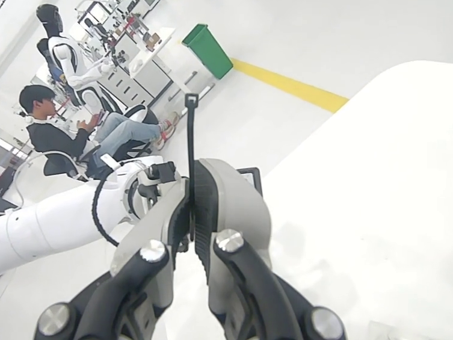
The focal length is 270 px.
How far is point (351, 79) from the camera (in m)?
1.439
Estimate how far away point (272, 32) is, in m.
2.410
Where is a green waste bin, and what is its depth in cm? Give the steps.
Location: (200, 41)
Endpoints: (191, 31), (229, 70)
Size in the image = √((229 - 191)² + (70 - 31)²) = 54 px
Actual size ≈ 49.0 cm
Distance = focal length × actual size / size in the image = 270 × 49.0 / 54 = 245.0 cm
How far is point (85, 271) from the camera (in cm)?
234.9
